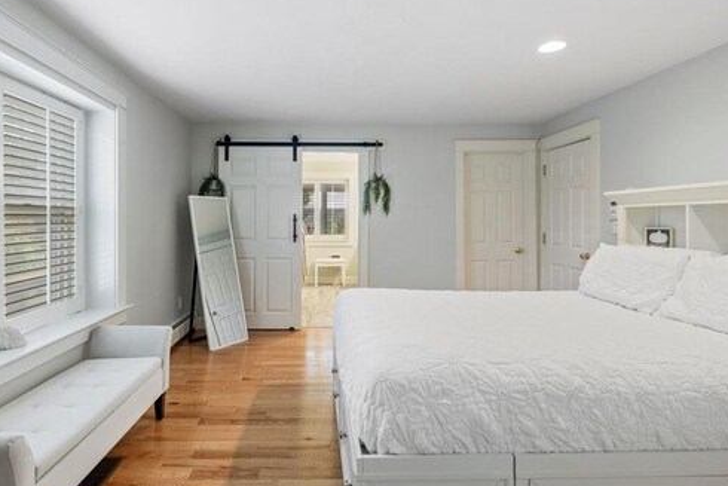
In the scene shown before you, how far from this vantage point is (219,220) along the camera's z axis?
4.33m

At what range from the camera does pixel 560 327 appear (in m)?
2.13

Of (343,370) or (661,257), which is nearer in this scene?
(343,370)

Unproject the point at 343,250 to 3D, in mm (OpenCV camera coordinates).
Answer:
(-395, 122, 7736)

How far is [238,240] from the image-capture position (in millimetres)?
4651

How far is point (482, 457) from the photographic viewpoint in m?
1.49

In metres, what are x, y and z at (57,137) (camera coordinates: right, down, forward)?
(-1.88, -0.65, 2.42)

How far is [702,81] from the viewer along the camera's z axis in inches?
112

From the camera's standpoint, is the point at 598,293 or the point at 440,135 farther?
the point at 440,135

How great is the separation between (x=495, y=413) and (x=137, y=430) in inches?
81.8

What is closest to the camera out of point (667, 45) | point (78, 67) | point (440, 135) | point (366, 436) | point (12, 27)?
point (366, 436)

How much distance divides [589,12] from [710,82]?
1143 millimetres

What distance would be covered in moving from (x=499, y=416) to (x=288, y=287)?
3.47 m

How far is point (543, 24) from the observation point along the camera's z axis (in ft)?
7.76

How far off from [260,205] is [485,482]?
3712mm

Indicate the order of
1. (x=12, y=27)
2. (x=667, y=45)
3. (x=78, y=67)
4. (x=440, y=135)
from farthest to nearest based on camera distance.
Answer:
(x=440, y=135) → (x=667, y=45) → (x=78, y=67) → (x=12, y=27)

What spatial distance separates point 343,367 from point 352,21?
5.90ft

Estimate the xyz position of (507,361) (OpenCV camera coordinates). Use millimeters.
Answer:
(509, 425, 1609)

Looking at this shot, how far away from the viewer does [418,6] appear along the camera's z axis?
2103mm

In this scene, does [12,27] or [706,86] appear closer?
[12,27]

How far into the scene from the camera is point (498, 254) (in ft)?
16.3

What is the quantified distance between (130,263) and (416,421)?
103 inches

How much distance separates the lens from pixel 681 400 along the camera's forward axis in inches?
61.6
